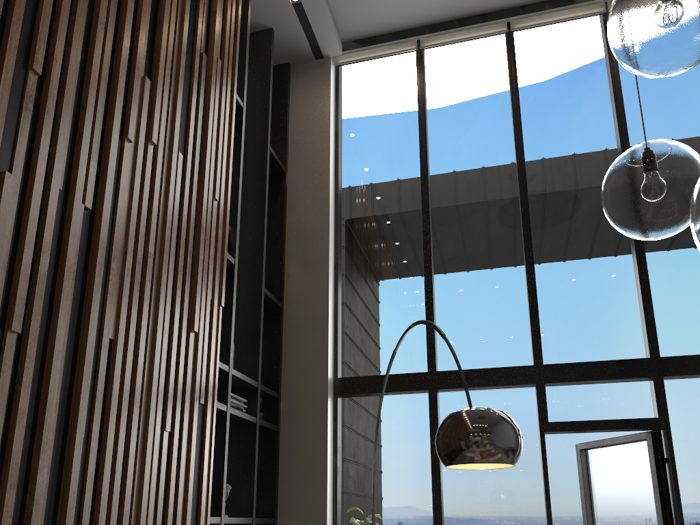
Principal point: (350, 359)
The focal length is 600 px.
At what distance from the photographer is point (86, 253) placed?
8.49 feet

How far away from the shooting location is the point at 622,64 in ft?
4.32

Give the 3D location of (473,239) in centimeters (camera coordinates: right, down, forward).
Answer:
(110, -107, 533)

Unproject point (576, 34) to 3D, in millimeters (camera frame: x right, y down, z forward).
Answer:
(2116, -3039, 5587)

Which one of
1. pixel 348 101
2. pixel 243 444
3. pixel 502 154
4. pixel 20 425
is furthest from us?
pixel 348 101

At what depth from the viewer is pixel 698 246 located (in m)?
0.89

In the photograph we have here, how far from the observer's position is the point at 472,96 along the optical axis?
5.71m

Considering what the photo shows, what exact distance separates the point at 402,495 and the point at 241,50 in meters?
3.89

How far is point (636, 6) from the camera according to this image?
1.20m

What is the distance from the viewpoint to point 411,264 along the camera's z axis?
542 centimetres

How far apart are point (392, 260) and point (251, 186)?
141 cm

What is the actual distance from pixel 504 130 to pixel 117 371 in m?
4.34

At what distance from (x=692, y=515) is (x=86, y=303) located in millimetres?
4260

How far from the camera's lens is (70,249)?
2.45 meters

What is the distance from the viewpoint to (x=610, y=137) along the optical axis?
5.24 m

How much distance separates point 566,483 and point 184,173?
19743mm

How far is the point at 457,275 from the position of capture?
5.28m

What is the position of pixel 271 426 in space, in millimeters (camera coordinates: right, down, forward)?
(-643, 540, 4869)

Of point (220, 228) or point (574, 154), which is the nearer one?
point (220, 228)

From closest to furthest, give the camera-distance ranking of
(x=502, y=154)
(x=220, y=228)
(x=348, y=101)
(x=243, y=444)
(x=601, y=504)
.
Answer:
(x=220, y=228)
(x=243, y=444)
(x=601, y=504)
(x=502, y=154)
(x=348, y=101)

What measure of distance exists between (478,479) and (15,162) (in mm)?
3827

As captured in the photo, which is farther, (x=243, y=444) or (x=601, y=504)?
(x=601, y=504)

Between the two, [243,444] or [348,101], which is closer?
[243,444]
